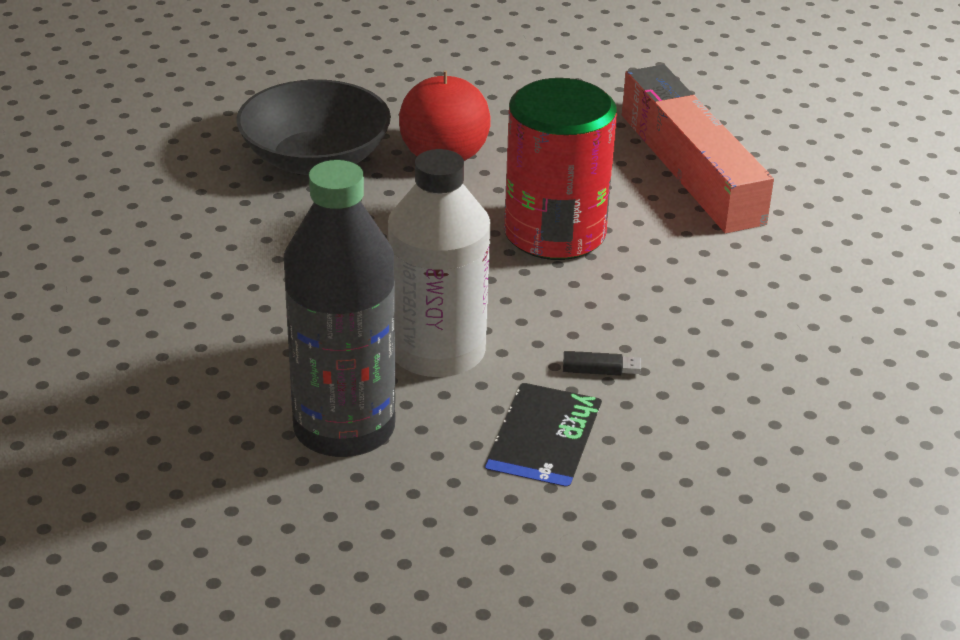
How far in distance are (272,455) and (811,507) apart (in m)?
0.325

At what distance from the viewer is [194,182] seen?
1.266 metres

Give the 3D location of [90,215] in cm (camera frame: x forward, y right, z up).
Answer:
(122.8, -28.3, 7.6)

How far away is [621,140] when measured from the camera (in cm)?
133.0

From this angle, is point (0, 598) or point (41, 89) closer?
point (0, 598)

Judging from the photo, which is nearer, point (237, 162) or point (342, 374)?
point (342, 374)

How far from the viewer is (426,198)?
3.375 feet

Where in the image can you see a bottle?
[439, 270]

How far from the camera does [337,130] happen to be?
1321mm

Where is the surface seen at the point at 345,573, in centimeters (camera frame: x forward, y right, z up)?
(94.8, -7.6, -14.2)

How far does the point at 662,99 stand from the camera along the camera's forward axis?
129.9 centimetres

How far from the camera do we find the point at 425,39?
4.778ft

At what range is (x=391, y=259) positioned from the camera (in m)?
0.970

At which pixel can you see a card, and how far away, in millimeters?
(544, 434), 1045 millimeters

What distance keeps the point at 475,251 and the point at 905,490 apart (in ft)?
0.976

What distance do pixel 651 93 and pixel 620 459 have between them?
0.383 metres

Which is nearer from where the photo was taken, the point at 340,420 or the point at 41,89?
the point at 340,420

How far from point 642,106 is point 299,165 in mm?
276

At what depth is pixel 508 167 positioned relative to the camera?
117.9 cm
